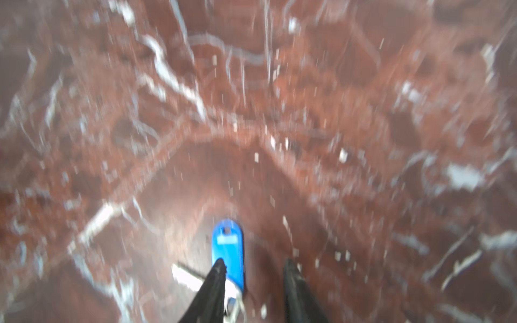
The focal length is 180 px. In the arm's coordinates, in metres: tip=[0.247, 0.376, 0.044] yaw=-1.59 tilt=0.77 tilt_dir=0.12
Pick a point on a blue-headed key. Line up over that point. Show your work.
Blue-headed key: at (228, 245)
Spot straight below the gripper: (256, 255)
Error right in the image ≈ -0.019 m
Error up in the image ≈ 0.007 m
Image right, in the arm's axes = (cos(yaw), sin(yaw)) = (cos(-1.59), sin(-1.59)) = (-0.019, -1.000)
Image up, in the arm's axes = (-sin(yaw), cos(yaw)) = (1.000, -0.019)
Move = error right × image right + error up × image up = -0.019 × (-0.019, -1.000) + 0.007 × (1.000, -0.019) = (0.007, 0.019) m
New position = tip + move = (0.247, 0.376) + (0.007, 0.019) = (0.254, 0.395) m
Distance to move = √(0.007² + 0.019²) = 0.02025 m
Already lined up (within 0.02 m)? 0.02025 ≥ 0.02, so no
